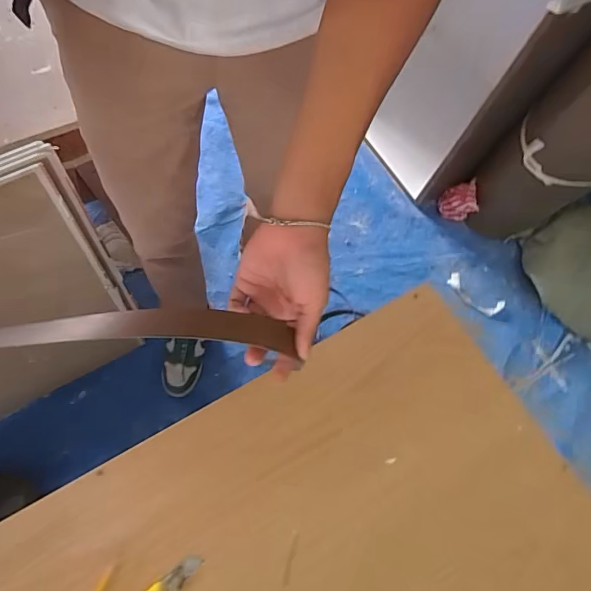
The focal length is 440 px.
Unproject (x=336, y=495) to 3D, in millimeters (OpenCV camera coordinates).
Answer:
(46, 242, 540)

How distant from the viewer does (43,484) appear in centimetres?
100.4

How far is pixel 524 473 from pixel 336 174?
45.3 cm

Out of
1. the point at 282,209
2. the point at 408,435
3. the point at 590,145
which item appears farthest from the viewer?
the point at 590,145

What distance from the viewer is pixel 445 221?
148.0cm

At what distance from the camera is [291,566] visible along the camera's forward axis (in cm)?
50.4

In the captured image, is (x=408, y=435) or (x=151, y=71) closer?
(x=151, y=71)

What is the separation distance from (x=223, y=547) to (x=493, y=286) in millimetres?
1159

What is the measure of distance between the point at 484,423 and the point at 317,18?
515 millimetres

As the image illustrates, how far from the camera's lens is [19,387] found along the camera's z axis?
1024mm

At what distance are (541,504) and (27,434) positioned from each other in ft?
3.550

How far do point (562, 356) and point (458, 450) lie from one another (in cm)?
93.9

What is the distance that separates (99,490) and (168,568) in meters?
0.117

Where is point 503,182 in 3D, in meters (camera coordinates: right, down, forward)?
(0.589, -0.328, 1.342)

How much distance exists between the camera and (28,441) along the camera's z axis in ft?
3.391

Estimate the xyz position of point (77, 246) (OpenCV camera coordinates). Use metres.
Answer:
(-0.441, -0.098, 0.838)

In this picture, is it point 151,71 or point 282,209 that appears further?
point 151,71

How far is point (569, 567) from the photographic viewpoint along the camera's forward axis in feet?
1.797

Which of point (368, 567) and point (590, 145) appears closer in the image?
point (368, 567)

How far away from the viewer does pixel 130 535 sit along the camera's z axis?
480 millimetres

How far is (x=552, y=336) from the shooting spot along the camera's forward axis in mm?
1354

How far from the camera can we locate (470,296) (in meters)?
1.364

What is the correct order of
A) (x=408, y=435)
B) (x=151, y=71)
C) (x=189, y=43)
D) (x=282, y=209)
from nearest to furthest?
(x=282, y=209)
(x=189, y=43)
(x=151, y=71)
(x=408, y=435)
